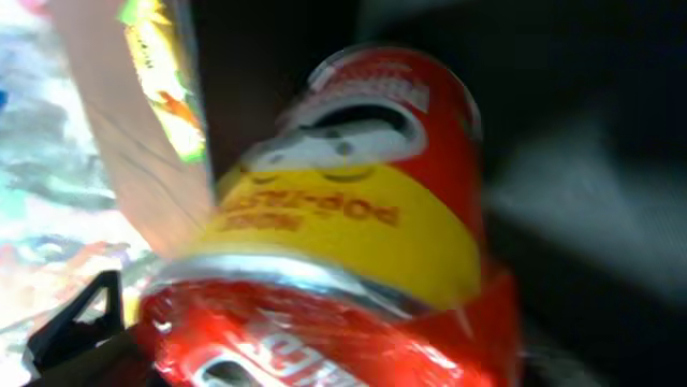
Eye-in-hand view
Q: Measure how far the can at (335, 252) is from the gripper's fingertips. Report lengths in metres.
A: Roughly 0.045 metres
